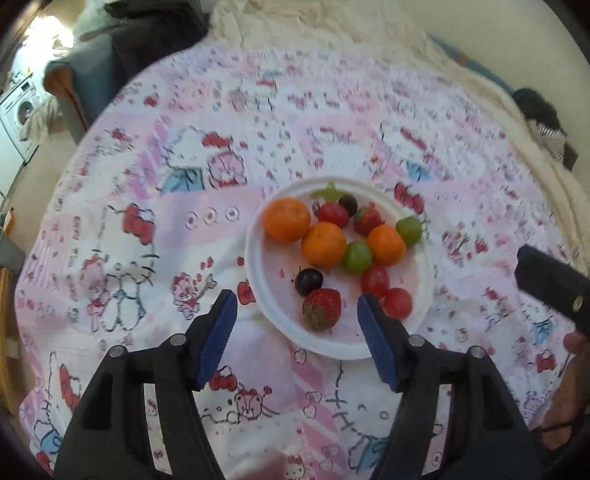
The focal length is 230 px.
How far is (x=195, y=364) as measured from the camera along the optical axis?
6.2cm

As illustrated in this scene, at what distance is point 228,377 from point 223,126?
1.027 ft

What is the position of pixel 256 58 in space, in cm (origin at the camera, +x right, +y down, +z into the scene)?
(-11.5, -51.5, 49.8)

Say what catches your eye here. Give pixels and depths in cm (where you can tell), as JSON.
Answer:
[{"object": "cream blanket", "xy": [332, 29]}, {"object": "cloth", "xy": [147, 258], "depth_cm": 18.5}, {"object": "white plate", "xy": [257, 258], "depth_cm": 20.1}]

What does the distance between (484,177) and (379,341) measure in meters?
0.445

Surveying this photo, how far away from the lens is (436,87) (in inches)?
22.24

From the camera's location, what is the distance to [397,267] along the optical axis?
0.774 feet

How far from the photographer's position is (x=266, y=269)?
0.674ft

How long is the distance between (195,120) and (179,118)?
1.11 inches

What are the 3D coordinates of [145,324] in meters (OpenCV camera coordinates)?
(-0.134, 0.078, 0.158)

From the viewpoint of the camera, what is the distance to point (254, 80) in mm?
381

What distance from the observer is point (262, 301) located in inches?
6.97

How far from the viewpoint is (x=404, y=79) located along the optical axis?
1.736ft

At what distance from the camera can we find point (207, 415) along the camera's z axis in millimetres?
131

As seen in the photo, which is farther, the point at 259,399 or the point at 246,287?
the point at 246,287

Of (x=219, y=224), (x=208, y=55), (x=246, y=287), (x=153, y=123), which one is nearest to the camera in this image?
(x=246, y=287)

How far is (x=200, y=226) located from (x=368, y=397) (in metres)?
0.232
